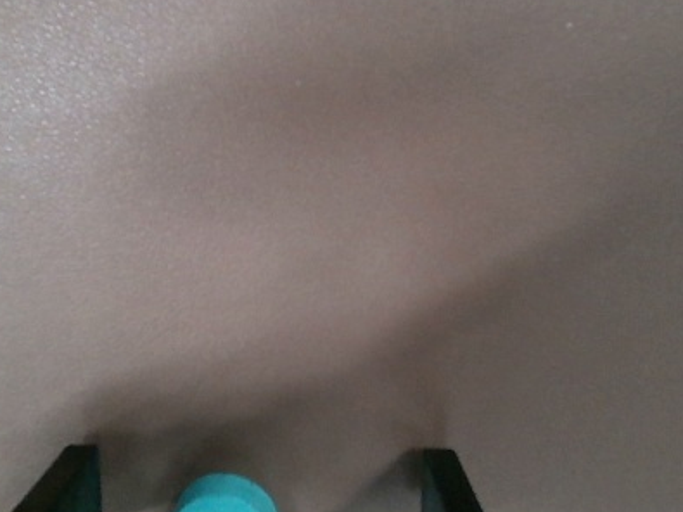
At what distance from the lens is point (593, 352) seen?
14.9cm

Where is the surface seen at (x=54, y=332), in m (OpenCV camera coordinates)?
(-0.063, 0.017, 0.144)

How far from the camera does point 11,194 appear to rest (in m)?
0.136

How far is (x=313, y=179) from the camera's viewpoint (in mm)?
138

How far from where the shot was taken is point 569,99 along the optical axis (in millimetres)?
136

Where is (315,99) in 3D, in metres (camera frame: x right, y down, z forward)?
(-0.005, -0.032, 0.134)

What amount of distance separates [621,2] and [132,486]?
14.8 centimetres

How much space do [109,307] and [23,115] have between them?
44mm

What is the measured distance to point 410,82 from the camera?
13.4 cm

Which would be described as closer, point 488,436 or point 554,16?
point 554,16

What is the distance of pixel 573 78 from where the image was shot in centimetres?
13.5

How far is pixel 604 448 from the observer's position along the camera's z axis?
155 mm

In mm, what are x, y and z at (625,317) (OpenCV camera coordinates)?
(61, 13, 148)

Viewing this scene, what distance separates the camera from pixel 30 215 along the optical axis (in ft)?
0.451

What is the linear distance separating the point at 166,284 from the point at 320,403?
4.3cm

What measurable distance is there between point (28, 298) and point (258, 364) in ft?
0.170

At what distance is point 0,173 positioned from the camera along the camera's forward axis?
0.135 meters

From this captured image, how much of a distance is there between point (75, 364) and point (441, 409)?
0.268 ft

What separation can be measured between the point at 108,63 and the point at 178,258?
42 mm
